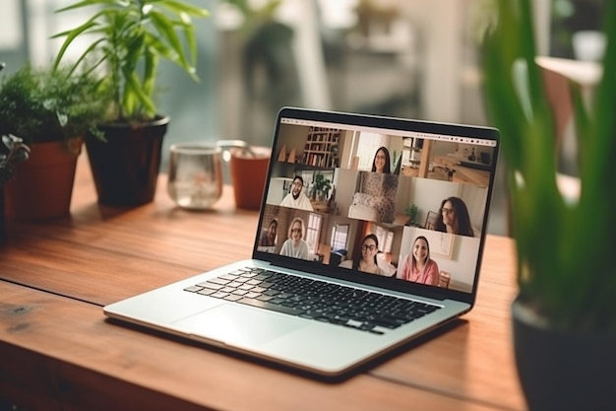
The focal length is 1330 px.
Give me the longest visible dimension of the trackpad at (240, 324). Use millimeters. ~125 millimeters
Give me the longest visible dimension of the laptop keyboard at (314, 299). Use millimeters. ~255 millimeters
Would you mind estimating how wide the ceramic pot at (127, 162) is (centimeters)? ~11.8 centimeters
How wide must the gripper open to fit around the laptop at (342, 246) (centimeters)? ~27.3 centimeters
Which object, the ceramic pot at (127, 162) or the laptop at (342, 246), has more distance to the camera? the ceramic pot
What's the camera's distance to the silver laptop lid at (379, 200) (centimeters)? ~141.2 centimeters
